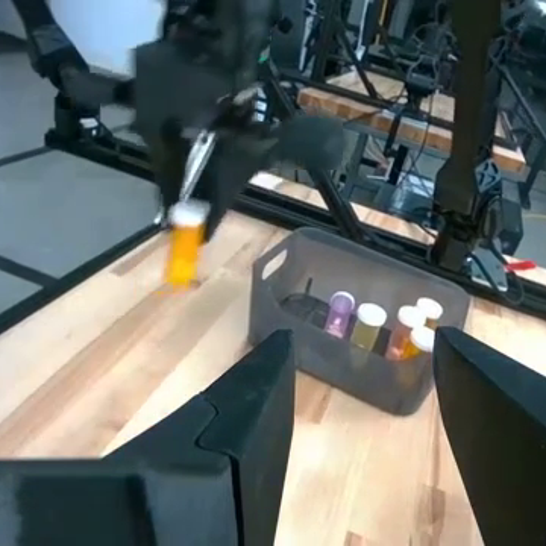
left or right of the jaws: the dark bin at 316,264
Answer:
left
Would a 630 mm advance of the TCP along its approach vector fall short of the dark bin? Write 1 for yes and 0 for no.
Answer:
0
Does the TCP fall short of the white cap at 372,316 after 200 mm along its heading? Write 1 for yes and 0 for no.
Answer:
1
